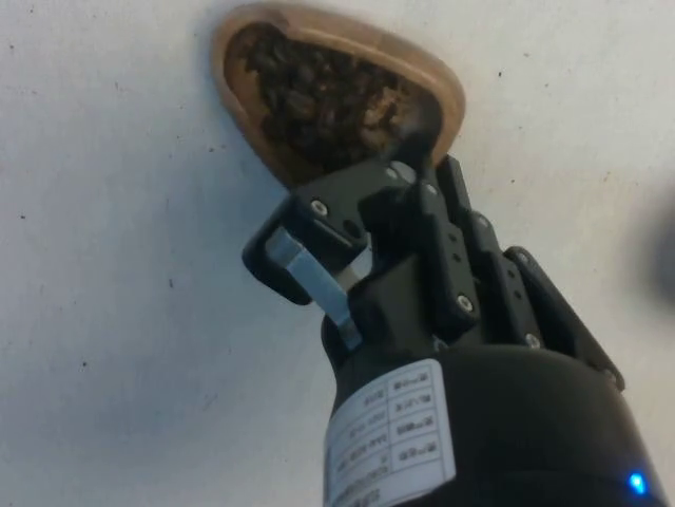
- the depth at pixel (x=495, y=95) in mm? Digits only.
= 259
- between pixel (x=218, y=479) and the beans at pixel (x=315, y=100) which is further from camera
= pixel (x=218, y=479)
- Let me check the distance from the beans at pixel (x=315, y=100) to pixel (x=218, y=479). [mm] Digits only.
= 247
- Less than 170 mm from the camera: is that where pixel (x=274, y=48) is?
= No
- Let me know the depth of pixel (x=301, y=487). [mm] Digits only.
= 404
